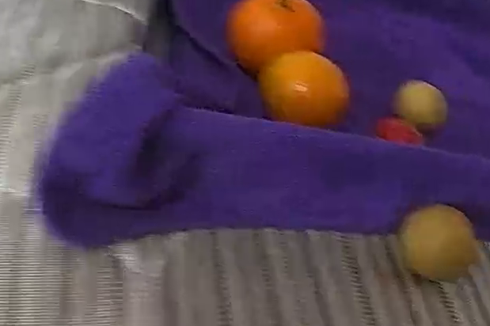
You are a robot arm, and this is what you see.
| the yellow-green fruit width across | 2.8cm. |
